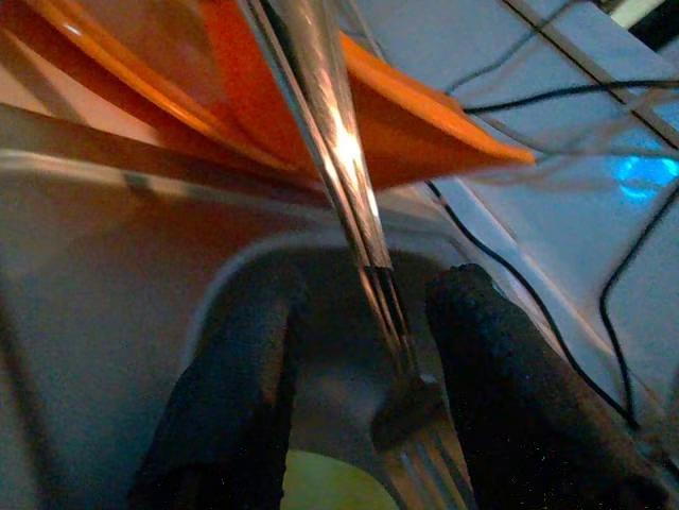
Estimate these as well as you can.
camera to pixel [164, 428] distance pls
Maybe 6.2 cm.
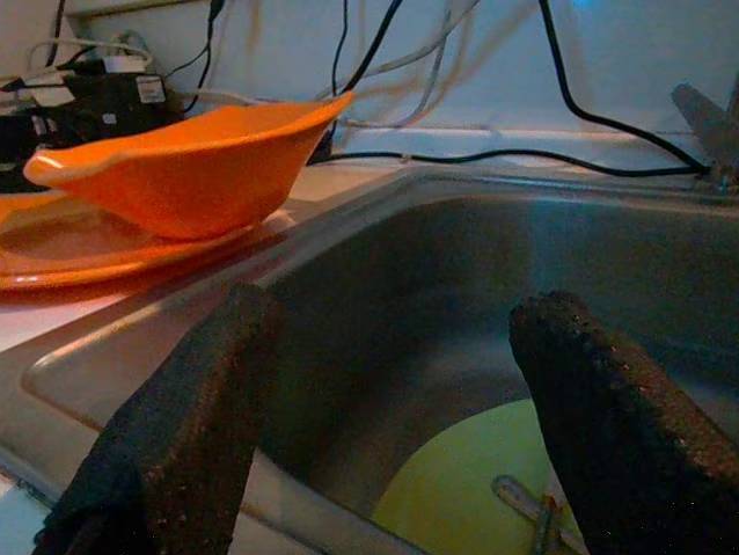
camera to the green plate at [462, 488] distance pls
Maybe 32.4 cm.
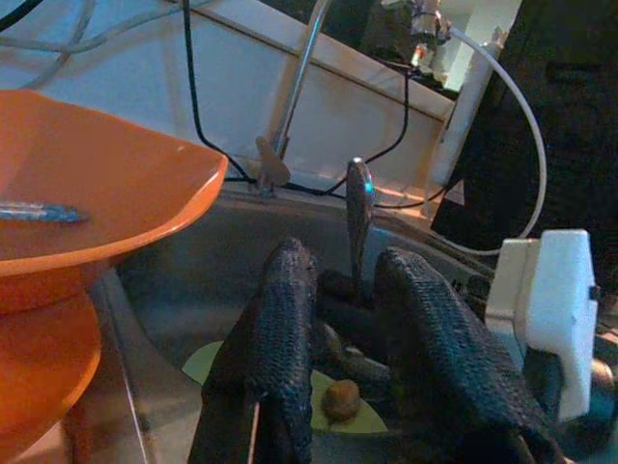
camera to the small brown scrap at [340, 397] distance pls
Maybe 44.3 cm.
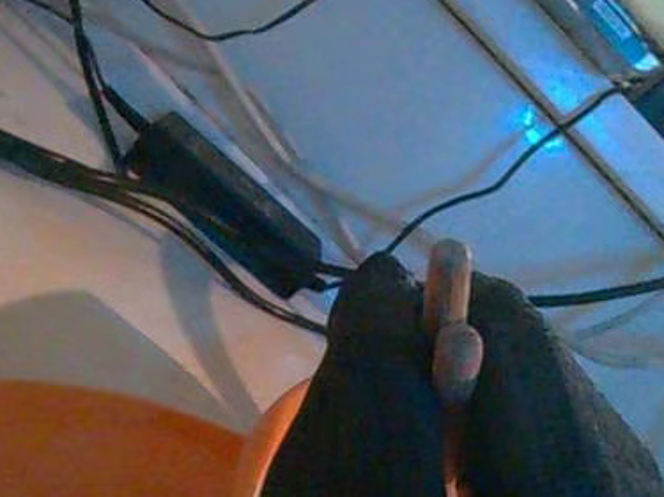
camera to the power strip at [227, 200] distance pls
Maybe 43.7 cm.
